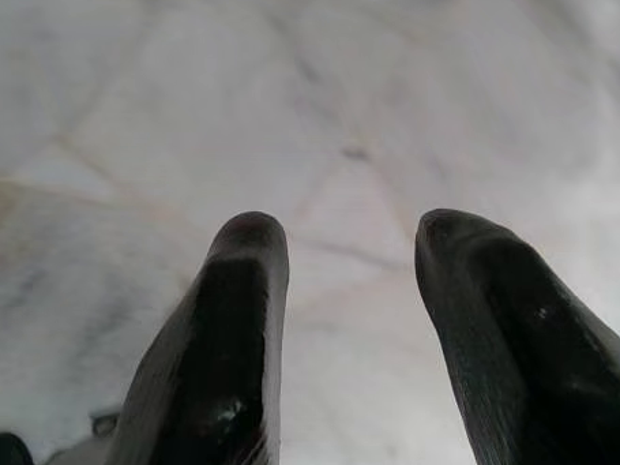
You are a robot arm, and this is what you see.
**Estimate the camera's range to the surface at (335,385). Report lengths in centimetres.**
approx. 67.5 cm

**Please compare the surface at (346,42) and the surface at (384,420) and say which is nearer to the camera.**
the surface at (384,420)

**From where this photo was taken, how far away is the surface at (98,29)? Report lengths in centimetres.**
approx. 78.5 cm

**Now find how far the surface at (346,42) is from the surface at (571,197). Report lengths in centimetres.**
approx. 38.3 cm

